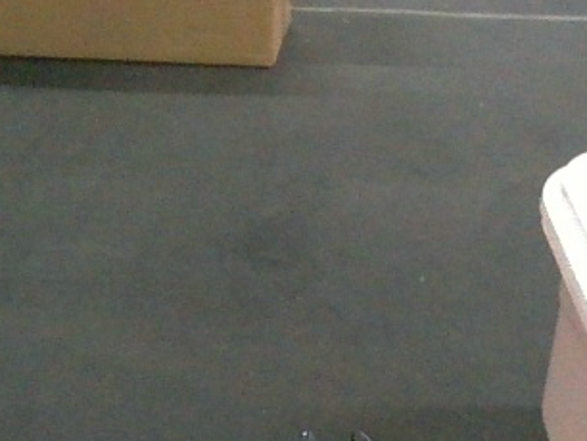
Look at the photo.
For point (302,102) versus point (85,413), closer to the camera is point (85,413).
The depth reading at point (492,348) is 0.532 metres.
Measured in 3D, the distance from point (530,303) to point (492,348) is 0.072 metres.
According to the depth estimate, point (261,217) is 0.704 metres from the camera.
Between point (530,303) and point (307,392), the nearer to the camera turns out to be point (307,392).
